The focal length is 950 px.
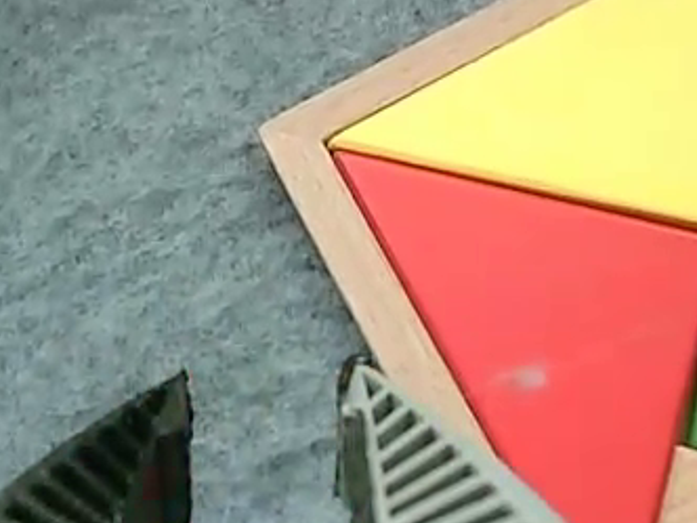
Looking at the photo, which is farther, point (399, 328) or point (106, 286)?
point (106, 286)

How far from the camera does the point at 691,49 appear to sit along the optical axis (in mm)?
177

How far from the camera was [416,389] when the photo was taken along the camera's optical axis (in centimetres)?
16.2

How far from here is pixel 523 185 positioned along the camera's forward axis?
0.172m

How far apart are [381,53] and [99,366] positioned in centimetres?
8.5

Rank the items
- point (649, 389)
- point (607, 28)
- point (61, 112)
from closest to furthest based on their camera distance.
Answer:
point (649, 389), point (607, 28), point (61, 112)

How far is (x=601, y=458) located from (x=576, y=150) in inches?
2.12

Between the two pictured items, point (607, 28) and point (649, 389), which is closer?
point (649, 389)

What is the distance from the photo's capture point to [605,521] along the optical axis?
0.150 meters

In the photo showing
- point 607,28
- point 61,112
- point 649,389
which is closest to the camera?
point 649,389

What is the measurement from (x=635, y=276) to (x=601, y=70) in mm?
40

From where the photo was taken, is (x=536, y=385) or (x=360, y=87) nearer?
(x=536, y=385)

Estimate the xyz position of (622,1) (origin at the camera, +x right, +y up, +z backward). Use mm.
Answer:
(50, 48, -183)

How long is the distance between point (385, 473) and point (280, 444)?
6.9 centimetres

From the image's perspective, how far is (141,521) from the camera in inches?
4.20

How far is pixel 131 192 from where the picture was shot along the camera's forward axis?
195 mm

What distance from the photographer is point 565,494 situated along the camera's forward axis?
15.3 cm

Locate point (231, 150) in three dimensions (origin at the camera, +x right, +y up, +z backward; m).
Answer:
(-0.024, 0.023, -0.195)

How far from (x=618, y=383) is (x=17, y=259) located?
11.9 centimetres

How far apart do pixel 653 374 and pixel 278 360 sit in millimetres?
64

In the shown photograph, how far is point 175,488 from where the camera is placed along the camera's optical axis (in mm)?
118

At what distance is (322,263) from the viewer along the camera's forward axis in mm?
182

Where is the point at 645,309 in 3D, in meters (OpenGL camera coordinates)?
(0.048, -0.008, -0.161)
